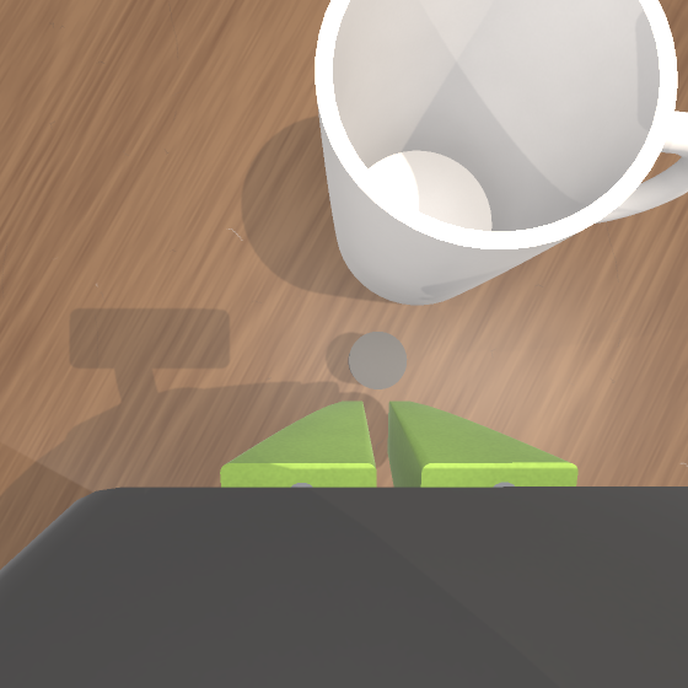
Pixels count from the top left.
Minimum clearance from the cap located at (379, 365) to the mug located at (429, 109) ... 17 millimetres
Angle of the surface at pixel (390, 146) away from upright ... 2 deg
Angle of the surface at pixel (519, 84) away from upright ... 1 deg
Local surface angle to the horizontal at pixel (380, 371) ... 0 deg
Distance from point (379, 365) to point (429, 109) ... 105 millimetres
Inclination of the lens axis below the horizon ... 87 deg
